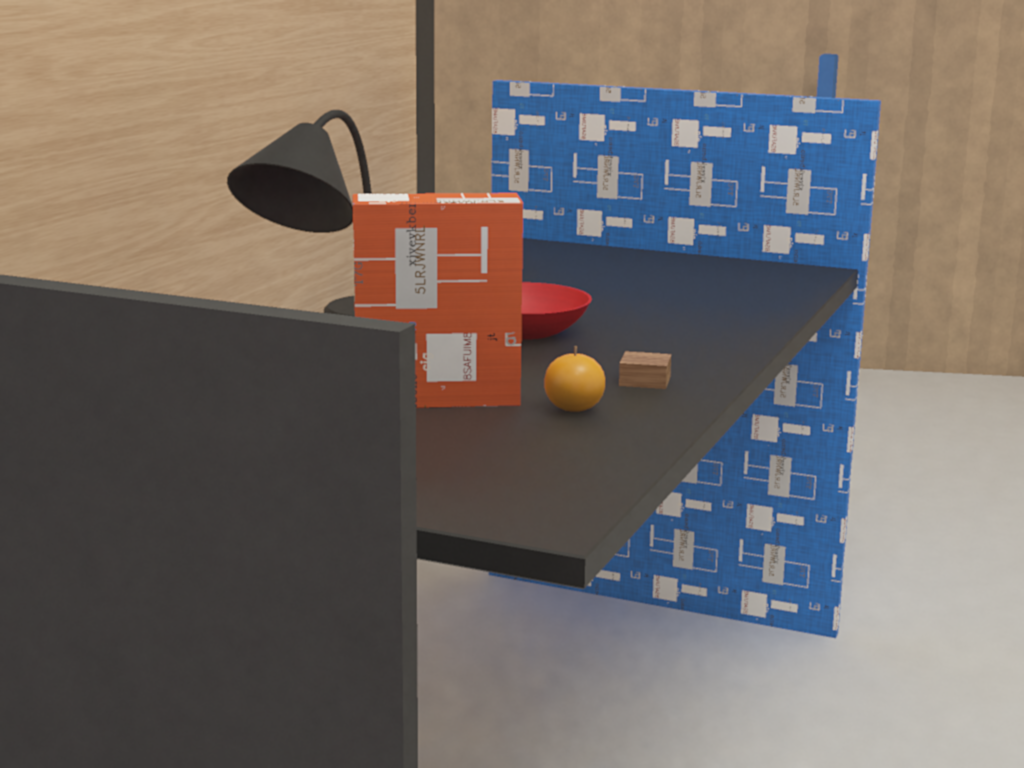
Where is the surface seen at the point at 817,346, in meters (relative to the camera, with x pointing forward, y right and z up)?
(2.363, 0.471, 0.058)

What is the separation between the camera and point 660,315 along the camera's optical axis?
2021 millimetres

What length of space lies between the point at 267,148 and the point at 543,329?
0.401 m

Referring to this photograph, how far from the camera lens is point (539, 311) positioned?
6.498 ft

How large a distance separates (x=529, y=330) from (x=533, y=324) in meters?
0.013

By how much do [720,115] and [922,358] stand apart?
182.9cm

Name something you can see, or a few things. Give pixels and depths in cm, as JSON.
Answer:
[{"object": "block", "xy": [645, 370], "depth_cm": 170.1}]

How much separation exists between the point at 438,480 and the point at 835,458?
3.740 feet

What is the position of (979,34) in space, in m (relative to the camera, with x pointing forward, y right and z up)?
(3.718, 1.134, 0.848)

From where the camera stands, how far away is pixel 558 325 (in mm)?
1871

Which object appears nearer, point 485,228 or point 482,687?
point 485,228

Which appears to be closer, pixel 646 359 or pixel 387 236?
pixel 387 236

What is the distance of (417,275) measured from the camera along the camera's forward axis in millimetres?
1583

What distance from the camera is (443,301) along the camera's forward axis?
1594 mm

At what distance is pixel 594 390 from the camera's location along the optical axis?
5.231ft

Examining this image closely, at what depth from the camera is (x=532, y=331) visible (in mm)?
1867

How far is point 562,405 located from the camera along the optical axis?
1602mm
